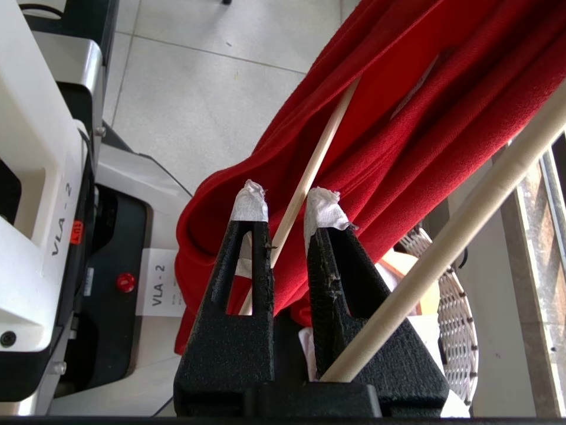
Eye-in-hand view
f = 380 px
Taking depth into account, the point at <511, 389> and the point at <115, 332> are 75 cm apart.
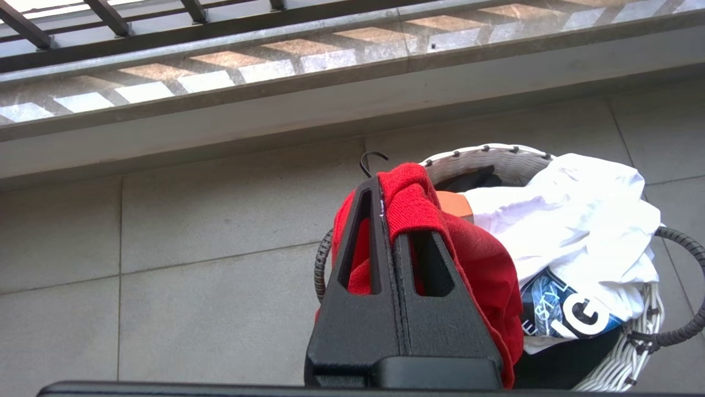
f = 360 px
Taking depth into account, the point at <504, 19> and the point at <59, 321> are 113 cm apart.
